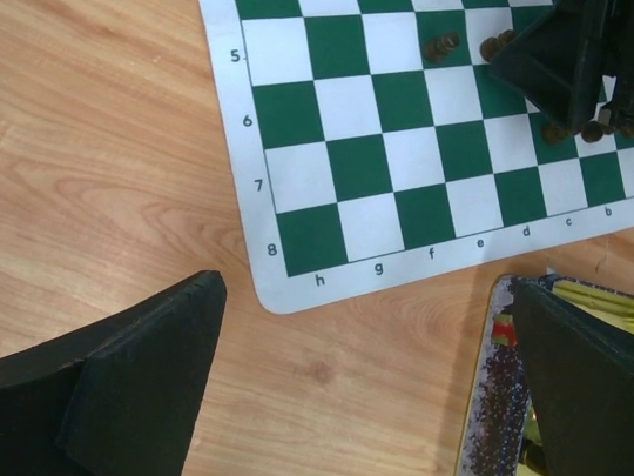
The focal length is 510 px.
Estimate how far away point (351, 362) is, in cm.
30.2
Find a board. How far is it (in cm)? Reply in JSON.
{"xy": [405, 183], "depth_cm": 31.8}
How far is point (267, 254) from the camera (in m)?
0.29
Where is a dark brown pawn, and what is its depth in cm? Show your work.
Pixel: (440, 46)
Endpoints: (426, 59), (456, 33)
Size in the image = √((456 − 426)² + (59 − 33)²) = 40 px
True size ≈ 2.6 cm
Depth = focal length × true size ÷ size in the image = 510 × 2.6 ÷ 40 = 33.1 cm
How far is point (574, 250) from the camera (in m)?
0.36
